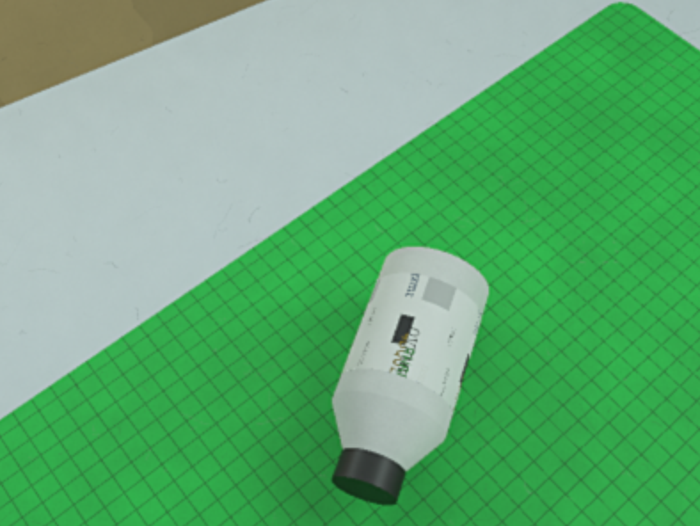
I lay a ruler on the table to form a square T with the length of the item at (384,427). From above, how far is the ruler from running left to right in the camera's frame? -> 23 deg
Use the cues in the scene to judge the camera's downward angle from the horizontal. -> 59 deg
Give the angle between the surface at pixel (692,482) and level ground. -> 0 deg
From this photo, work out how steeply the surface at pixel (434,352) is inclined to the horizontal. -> 29 deg
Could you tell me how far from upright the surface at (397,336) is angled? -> 79 deg
